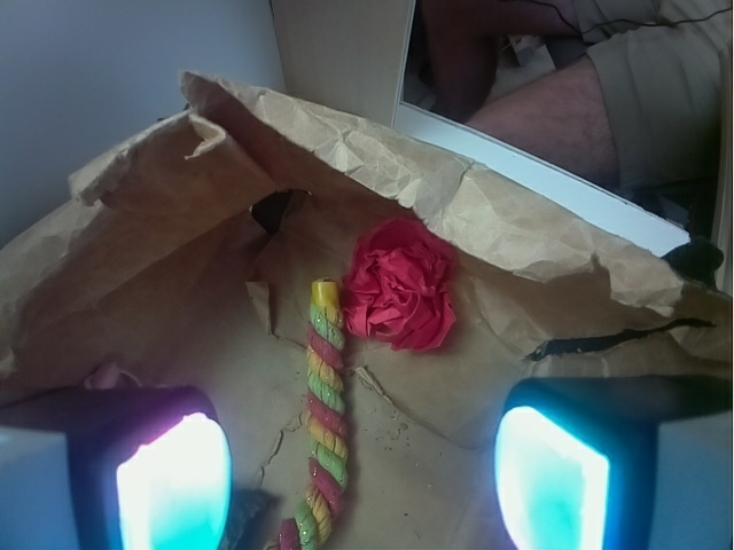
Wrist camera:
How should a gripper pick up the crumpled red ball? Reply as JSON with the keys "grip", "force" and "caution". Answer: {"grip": "close the fingers on opposite sides of the ball", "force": "light", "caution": "avoid squashing it or snagging the brown paper"}
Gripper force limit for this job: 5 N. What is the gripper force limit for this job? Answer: 5 N
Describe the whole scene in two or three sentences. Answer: A crumpled, torn piece of brown paper holds a multicoloured twisted stick and a scrunched-up red ball. Two glowing gripper fingers reach in from the bottom corners. At the top right, part of a person in shorts can be seen beyond a pale edge.
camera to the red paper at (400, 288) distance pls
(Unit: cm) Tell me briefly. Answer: The distance between the lens and the red paper at (400, 288) is 17.2 centimetres.
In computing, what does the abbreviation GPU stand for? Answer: Graphics processing unit
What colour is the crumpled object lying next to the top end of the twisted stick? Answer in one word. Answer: Red
